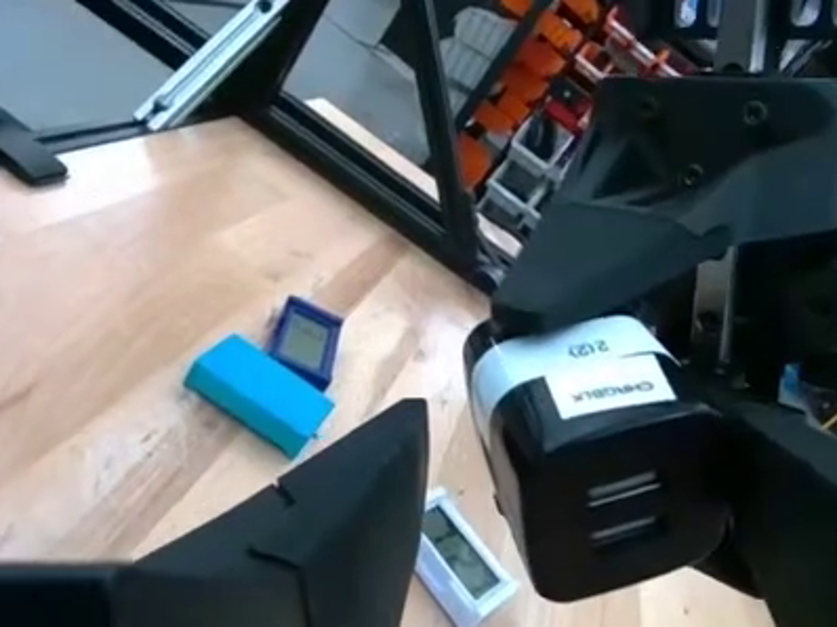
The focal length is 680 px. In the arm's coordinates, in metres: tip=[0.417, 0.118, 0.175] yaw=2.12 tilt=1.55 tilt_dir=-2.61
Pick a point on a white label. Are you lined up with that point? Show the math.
White label: pixel (591, 383)
Spot straight below the gripper: (571, 423)
Error right in the picture ≈ -0.004 m
Error up in the picture ≈ -0.007 m (measured parallel to the ground, though from here the point appears above the landing spot)
Picture right, in the arm's axes = (cos(yaw), sin(yaw)) = (cos(2.12), sin(2.12)) = (-0.522, 0.853)
Picture up, in the arm's axes = (-sin(yaw), cos(yaw)) = (-0.853, -0.522)
Move = error right × picture right + error up × picture up = -0.004 × (-0.522, 0.853) + (-0.007) × (-0.853, -0.522) = (0.008, 0.000) m
New position = tip + move = (0.417, 0.118) + (0.008, 0.000) = (0.425, 0.118) m
Distance to move = √(0.008² + 0.000²) = 0.008 m
Lined up (within 0.02 m)? 0.008 < 0.02, so yes
